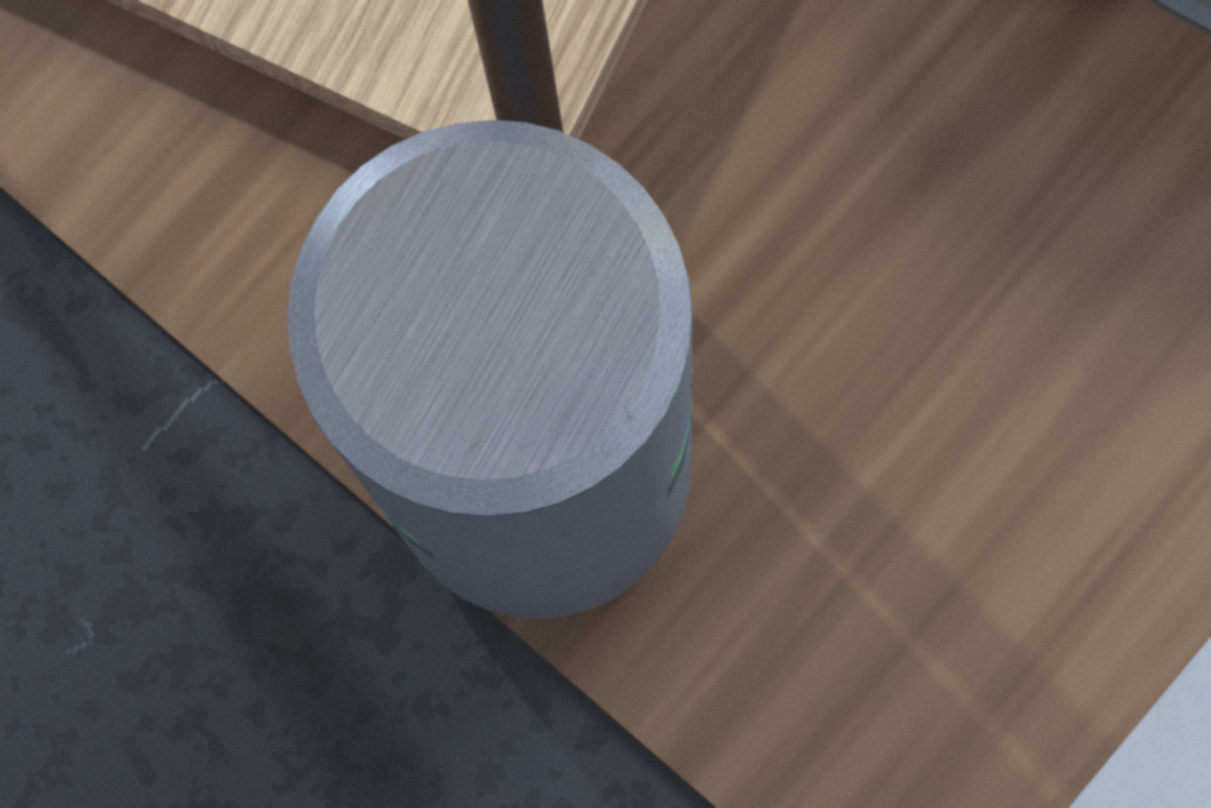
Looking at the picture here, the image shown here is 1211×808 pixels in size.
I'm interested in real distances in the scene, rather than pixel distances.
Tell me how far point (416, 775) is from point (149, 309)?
0.10 meters

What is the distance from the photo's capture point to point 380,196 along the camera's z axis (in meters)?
0.36

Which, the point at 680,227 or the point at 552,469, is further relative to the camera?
the point at 680,227

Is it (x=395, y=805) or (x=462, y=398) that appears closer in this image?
(x=462, y=398)

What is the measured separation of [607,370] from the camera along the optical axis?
35.9 centimetres

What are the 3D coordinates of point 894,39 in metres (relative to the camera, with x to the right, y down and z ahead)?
(0.052, -0.066, 0.505)

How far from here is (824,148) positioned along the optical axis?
0.50 m

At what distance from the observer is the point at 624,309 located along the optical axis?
0.36m

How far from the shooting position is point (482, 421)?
358 millimetres

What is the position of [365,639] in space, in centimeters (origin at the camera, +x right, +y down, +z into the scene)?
(-4.2, 4.1, 49.0)

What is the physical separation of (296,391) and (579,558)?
0.321 feet

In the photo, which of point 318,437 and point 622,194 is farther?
point 318,437

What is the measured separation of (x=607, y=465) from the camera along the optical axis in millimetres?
360

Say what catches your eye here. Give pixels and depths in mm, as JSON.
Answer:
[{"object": "can", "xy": [503, 360], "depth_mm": 359}]

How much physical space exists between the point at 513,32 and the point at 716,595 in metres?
0.14

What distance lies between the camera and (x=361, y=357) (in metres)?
0.36

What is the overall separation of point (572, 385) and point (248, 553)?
0.15 m

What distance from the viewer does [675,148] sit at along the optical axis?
1.649ft
